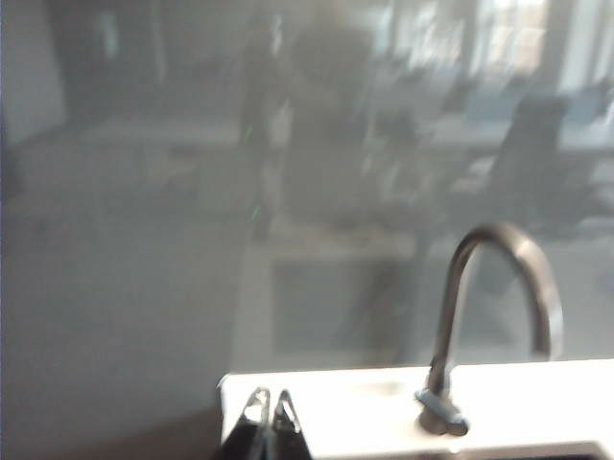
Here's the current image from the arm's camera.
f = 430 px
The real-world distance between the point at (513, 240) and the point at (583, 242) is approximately 320mm.
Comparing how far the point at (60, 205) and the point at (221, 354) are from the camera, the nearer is the point at (60, 205).
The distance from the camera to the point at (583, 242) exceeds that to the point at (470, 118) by 96mm.
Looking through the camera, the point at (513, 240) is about 442mm away.
